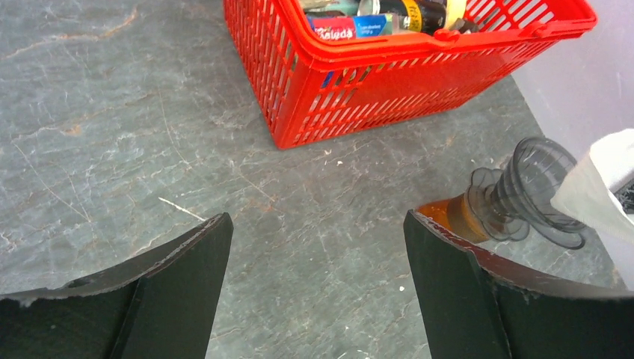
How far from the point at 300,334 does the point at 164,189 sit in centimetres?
24.5

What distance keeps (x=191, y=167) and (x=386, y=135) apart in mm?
316

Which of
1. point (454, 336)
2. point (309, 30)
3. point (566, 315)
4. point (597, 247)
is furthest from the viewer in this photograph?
point (597, 247)

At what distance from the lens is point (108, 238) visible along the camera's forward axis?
14.28 inches

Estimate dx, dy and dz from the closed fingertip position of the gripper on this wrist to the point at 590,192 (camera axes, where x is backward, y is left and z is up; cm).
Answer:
(-10.6, -21.6, 0.9)

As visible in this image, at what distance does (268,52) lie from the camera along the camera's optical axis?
0.361 m

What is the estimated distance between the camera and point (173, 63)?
476 millimetres

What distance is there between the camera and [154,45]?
0.478 m

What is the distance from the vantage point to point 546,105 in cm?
71.6

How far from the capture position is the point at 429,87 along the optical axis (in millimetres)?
445

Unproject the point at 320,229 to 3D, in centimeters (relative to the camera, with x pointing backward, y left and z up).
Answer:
(-44.8, 0.2, -6.9)

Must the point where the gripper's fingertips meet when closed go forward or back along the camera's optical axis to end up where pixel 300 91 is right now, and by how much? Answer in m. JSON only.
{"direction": "forward", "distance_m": 0.167}

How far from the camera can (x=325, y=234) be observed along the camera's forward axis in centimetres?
44.7

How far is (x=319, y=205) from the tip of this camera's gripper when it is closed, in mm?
313

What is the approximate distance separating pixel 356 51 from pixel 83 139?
0.354m

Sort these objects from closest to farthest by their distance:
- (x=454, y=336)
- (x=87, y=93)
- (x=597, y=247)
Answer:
(x=454, y=336) < (x=87, y=93) < (x=597, y=247)

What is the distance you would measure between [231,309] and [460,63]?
40.6 centimetres

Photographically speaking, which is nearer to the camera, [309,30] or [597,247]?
[309,30]

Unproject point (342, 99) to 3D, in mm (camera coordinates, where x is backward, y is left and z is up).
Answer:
(-371, -24, 93)

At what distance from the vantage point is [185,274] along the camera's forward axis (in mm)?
97

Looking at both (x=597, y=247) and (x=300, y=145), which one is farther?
(x=597, y=247)

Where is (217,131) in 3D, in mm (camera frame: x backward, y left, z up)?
(-456, 148, 69)

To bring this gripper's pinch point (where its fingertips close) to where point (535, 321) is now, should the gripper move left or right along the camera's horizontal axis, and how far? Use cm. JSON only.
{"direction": "right", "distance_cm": 4.1}

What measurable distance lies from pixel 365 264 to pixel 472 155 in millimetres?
309

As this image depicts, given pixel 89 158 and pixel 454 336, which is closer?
pixel 454 336

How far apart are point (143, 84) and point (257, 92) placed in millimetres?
157

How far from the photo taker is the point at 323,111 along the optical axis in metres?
0.381
